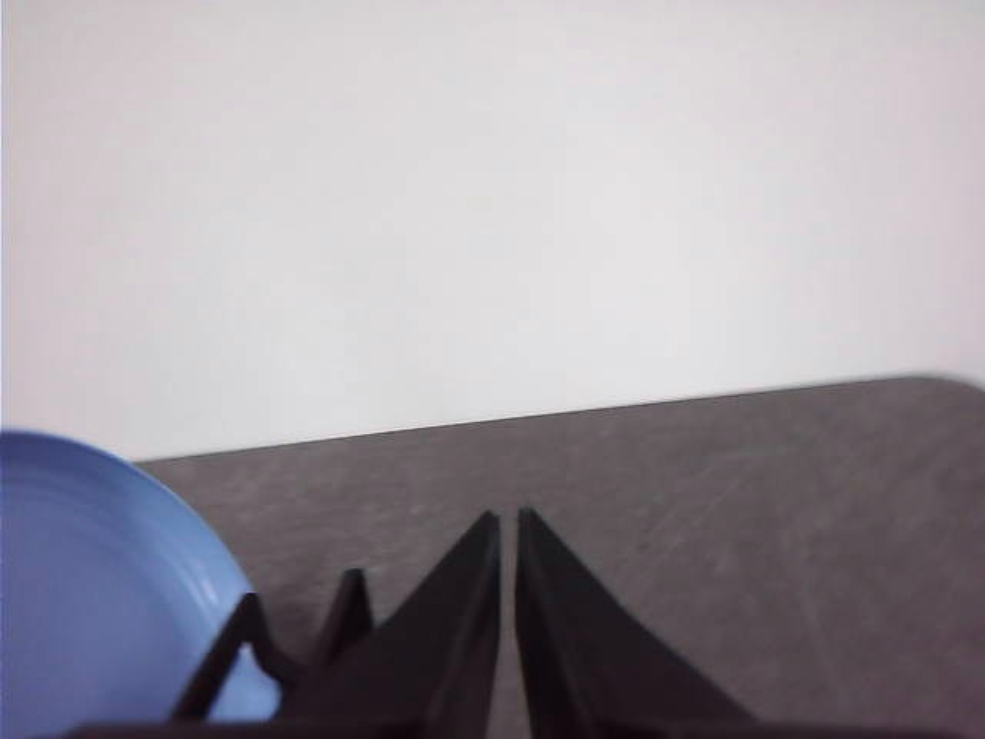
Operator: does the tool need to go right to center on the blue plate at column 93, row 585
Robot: nope
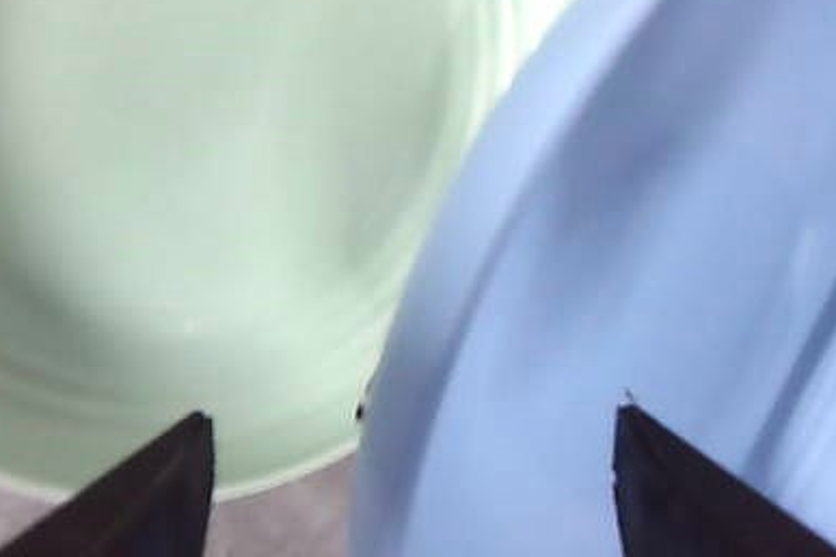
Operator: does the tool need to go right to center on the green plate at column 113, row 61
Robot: nope
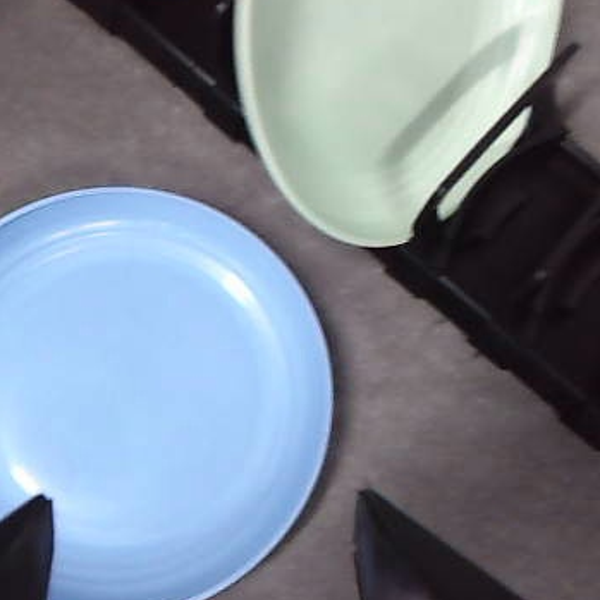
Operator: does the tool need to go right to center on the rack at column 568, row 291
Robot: yep
